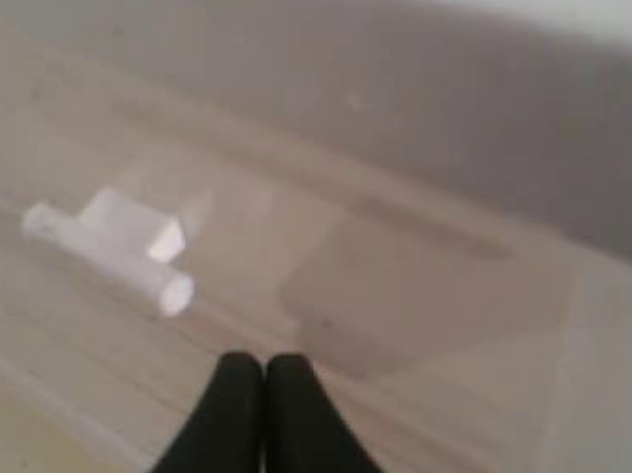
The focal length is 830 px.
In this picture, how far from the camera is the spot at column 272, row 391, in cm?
~10.3 cm
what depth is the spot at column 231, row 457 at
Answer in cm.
~8.7 cm
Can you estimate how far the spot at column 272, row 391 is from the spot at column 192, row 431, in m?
~0.014 m
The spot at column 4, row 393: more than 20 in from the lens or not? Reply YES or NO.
NO
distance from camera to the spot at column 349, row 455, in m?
~0.089 m
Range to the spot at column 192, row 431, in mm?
~92 mm
